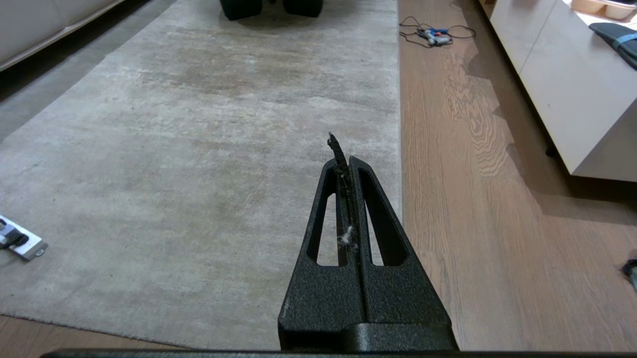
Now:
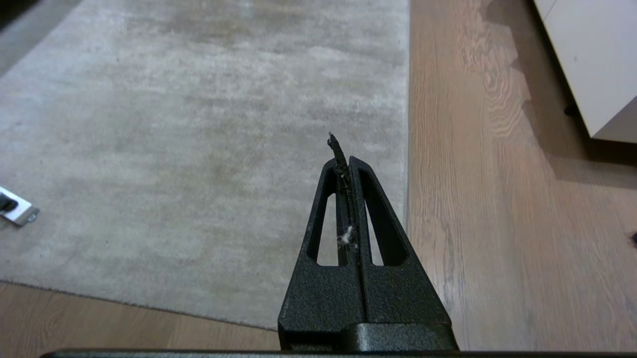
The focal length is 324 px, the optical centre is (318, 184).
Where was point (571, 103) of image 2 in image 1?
[551, 145]
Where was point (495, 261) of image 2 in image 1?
[490, 293]
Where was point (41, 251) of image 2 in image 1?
[45, 285]
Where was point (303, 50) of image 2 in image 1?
[303, 100]
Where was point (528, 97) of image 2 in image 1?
[511, 141]
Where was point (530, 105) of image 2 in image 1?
[514, 148]
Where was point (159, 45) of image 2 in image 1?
[171, 96]
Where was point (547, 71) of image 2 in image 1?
[527, 118]
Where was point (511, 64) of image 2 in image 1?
[494, 112]
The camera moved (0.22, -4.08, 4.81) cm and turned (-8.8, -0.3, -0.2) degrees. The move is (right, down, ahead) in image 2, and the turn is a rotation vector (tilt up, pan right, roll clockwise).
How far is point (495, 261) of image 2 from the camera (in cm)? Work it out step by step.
Same point in image 1: (490, 293)
Lens distortion: small
Without the rotation = (490, 293) rotated by (8.8, 0.3, 0.2) degrees = (485, 241)
Shift in y = 241 - 261 = -20 px
Pixels from centre = 241 - 184 = 57 px
Depth = (focal length × move down - pixels from centre × move ahead) / shift = (324 × (-4.08) - 57 × 4.81) / (-20) = (-1321.92 - 274.17) / (-20) = -1596.09 / (-20) = 79.8 cm
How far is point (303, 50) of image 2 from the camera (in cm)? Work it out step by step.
Same point in image 1: (303, 100)
Lens distortion: small
Without the rotation = (303, 100) rotated by (8.8, 0.3, 0.2) degrees = (304, 44)
Shift in y = 44 - 50 = -6 px, too small to triangulate
Depth by eye ≈ 123.6 cm
